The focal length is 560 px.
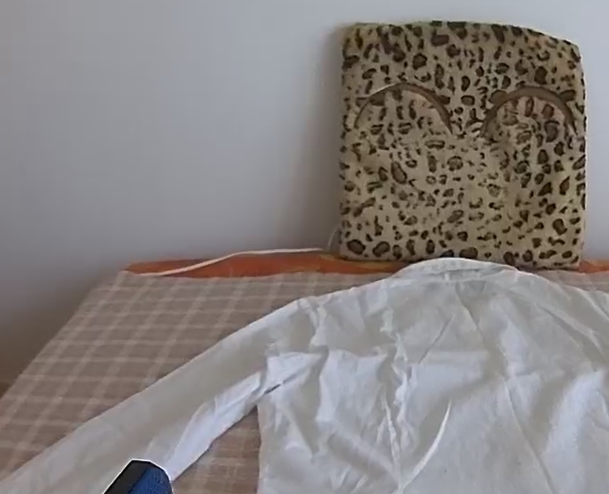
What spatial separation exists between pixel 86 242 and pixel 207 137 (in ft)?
1.016

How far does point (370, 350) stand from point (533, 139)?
1.387 feet

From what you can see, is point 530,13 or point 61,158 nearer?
point 530,13

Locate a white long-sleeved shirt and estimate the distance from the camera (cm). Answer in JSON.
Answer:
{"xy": [466, 471], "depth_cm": 38.2}

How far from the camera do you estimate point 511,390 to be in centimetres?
46.9

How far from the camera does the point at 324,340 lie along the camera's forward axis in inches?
22.59

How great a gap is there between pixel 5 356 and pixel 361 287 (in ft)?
2.884

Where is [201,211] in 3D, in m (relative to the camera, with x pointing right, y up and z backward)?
(-0.174, 0.061, -0.932)

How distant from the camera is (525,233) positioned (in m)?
0.764

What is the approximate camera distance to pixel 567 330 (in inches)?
22.06

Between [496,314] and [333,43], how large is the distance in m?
0.475

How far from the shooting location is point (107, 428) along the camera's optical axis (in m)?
0.478

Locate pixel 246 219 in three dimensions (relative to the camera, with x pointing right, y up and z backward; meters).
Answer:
(-0.097, 0.046, -0.924)

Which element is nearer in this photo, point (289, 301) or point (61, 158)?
point (289, 301)

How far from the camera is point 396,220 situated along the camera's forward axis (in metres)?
0.806

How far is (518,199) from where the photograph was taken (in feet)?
2.512

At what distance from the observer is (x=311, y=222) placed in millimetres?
909

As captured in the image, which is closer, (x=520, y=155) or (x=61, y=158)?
(x=520, y=155)

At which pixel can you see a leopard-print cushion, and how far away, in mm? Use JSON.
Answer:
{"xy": [461, 156], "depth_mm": 781}

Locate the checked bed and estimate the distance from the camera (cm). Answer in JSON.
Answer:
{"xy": [146, 334], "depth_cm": 65.0}
